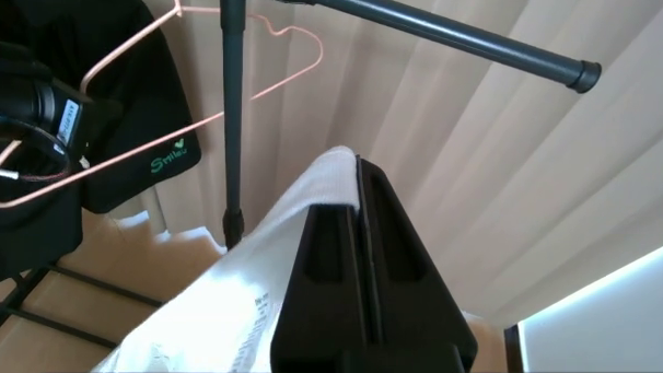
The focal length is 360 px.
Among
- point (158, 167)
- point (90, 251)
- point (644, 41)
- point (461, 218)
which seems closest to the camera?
point (644, 41)

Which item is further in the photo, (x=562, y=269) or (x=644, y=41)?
(x=562, y=269)

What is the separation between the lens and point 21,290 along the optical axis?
114.6 centimetres

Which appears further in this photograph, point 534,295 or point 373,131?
point 534,295

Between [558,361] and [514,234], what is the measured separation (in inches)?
18.62

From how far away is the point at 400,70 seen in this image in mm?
718

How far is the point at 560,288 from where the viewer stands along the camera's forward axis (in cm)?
115.1

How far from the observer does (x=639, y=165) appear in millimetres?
744

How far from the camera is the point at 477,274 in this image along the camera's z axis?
122.1cm

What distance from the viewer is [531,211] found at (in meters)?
0.933

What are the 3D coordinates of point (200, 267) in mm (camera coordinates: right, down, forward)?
(-497, 308, 1336)

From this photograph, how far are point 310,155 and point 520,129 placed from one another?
52.2cm

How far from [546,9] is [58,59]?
0.720 m

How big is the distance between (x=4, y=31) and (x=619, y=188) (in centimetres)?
113.9

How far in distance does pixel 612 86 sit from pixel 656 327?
639 mm

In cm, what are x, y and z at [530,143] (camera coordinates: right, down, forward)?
(42.8, -9.2, 77.2)

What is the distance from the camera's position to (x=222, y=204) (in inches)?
48.00

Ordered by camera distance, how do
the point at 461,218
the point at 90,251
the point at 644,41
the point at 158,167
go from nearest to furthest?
the point at 644,41 < the point at 158,167 < the point at 461,218 < the point at 90,251

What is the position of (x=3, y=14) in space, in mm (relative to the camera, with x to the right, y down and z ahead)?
(-400, -210, 421)

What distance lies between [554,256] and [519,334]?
47.7 cm

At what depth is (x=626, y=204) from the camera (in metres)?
0.836

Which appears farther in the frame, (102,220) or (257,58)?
(102,220)

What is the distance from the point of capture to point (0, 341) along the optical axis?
1061 millimetres
